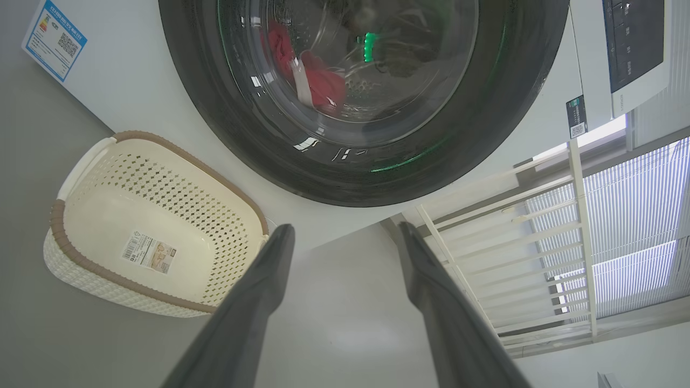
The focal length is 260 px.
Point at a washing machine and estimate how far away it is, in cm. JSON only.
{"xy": [353, 104], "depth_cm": 48.9}
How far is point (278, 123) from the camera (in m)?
0.402
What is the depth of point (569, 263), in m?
1.750
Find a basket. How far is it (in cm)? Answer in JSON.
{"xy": [157, 237], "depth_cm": 48.5}
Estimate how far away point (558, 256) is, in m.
1.762
